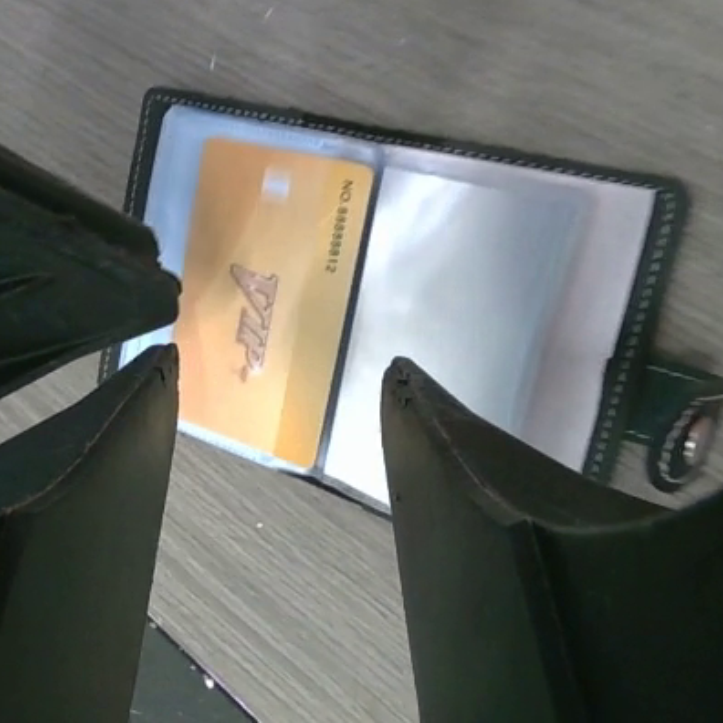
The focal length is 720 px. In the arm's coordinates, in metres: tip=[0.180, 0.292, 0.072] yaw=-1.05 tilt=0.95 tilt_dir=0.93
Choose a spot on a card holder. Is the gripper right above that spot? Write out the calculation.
Card holder: pixel (512, 271)
Where the gripper would land: (368, 346)
Gap right in the image: about 0.037 m
Gap up in the image: about 0.021 m
Image right, in the arm's axes = (cos(yaw), sin(yaw)) = (cos(-1.05), sin(-1.05)) = (0.498, -0.867)
Image up, in the arm's axes = (-sin(yaw), cos(yaw)) = (0.867, 0.498)
Move = gap right * image right + gap up * image up = 0.037 * (0.498, -0.867) + 0.021 * (0.867, 0.498) = (0.037, -0.022) m
Goal = tip + move = (0.180, 0.292) + (0.037, -0.022) = (0.217, 0.270) m
Distance to move = sqrt(0.037^2 + (-0.022)^2) = 0.043 m
Lined up (within 0.02 m)? 0.043 >= 0.02, so no
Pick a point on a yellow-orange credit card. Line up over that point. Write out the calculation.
Yellow-orange credit card: pixel (276, 230)
Where the gripper would land: (368, 346)
Gap right in the image: about -0.027 m
Gap up in the image: about 0.032 m
Image right, in the arm's axes = (cos(yaw), sin(yaw)) = (cos(-1.05), sin(-1.05)) = (0.498, -0.867)
Image up, in the arm's axes = (-sin(yaw), cos(yaw)) = (0.867, 0.498)
Move = gap right * image right + gap up * image up = -0.027 * (0.498, -0.867) + 0.032 * (0.867, 0.498) = (0.014, 0.039) m
Goal = tip + move = (0.180, 0.292) + (0.014, 0.039) = (0.194, 0.331) m
Distance to move = sqrt(0.014^2 + 0.039^2) = 0.041 m
Lined up before moving (within 0.02 m)? 0.041 >= 0.02, so no
